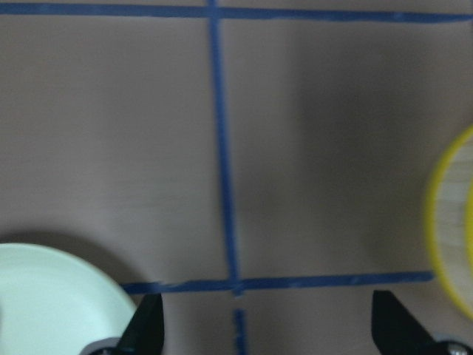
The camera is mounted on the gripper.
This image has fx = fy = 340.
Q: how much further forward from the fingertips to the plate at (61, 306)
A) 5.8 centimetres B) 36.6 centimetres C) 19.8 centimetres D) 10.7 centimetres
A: D
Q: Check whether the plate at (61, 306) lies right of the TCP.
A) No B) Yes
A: A
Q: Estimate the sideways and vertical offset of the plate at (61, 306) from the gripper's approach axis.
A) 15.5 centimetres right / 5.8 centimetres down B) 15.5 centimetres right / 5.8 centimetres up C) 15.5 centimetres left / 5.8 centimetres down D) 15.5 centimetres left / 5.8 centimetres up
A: C
